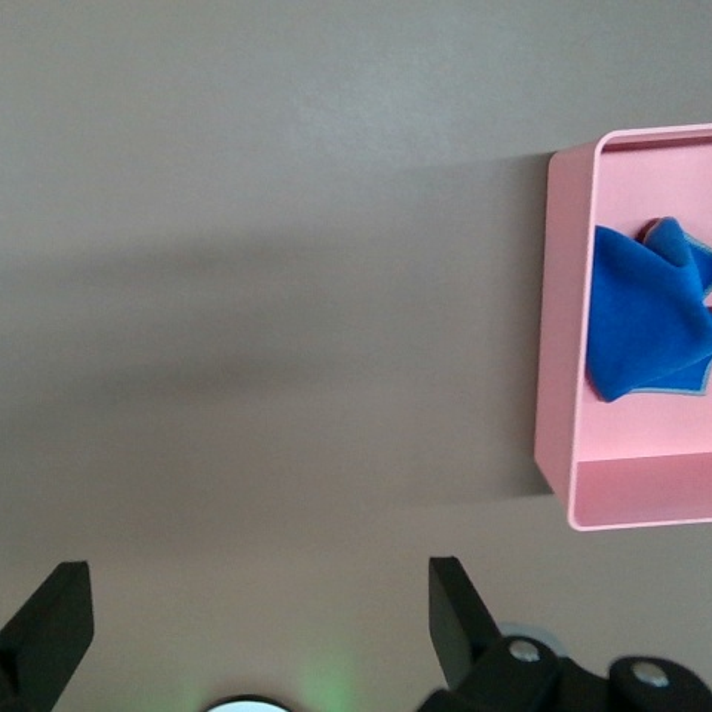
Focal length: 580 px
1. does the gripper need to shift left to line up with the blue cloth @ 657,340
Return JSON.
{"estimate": false}
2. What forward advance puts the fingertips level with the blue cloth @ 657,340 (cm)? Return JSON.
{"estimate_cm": 31.7}
